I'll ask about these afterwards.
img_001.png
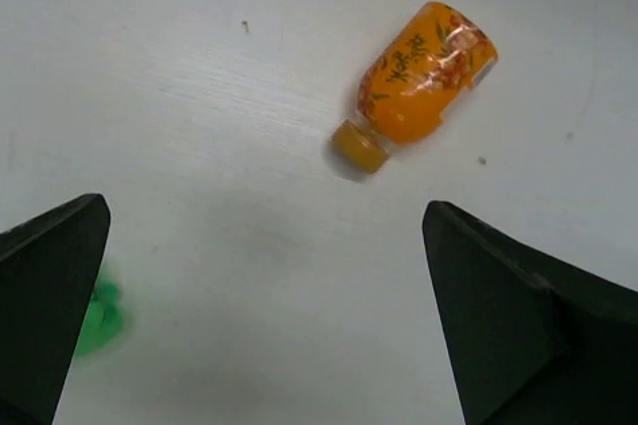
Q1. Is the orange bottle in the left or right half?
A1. Right.

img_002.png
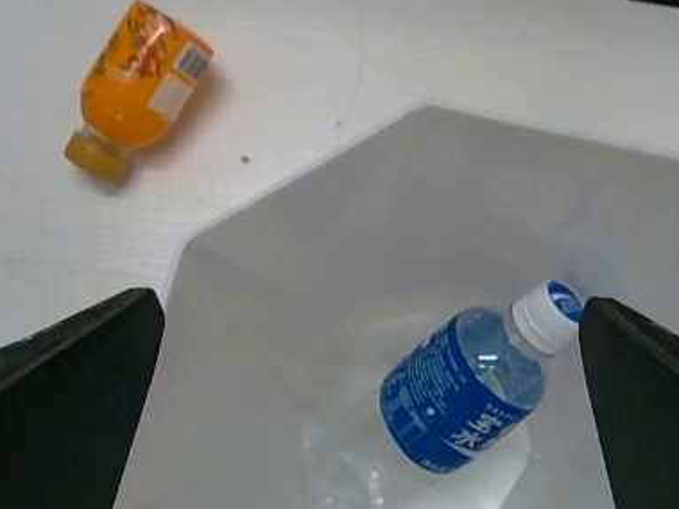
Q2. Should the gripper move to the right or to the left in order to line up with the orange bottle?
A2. Left.

